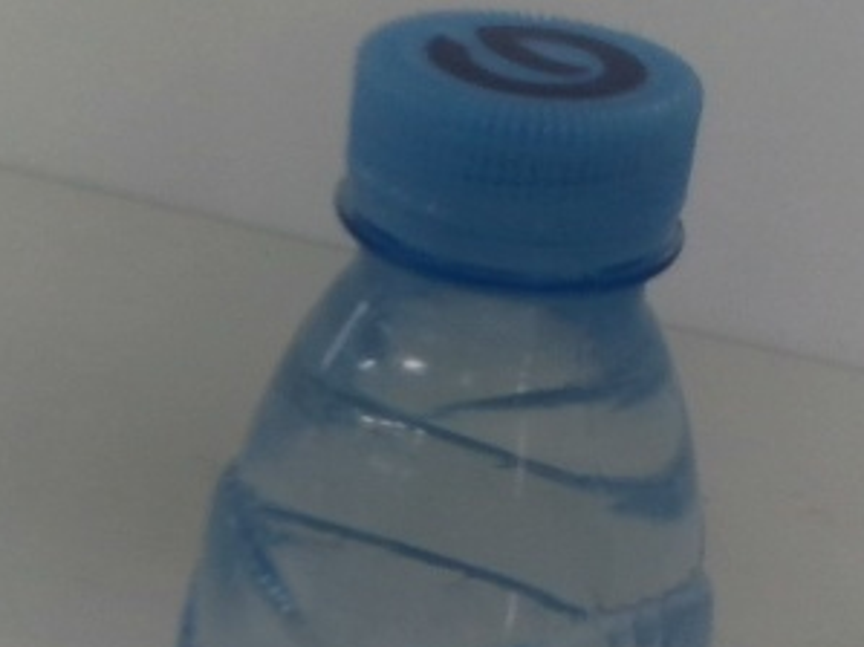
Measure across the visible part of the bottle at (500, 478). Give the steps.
Actual size ≈ 12.6 cm
Edge pixels: (223, 478), (694, 478)
Size in the image = 694 - 223 = 471 px
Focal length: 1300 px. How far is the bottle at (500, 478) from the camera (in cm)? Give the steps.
Depth = focal length * actual size / size in the image = 1300 * 12.6 / 471 = 34.8 cm
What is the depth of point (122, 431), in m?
0.34
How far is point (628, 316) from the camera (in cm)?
42.1
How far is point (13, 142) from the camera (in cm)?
46.4
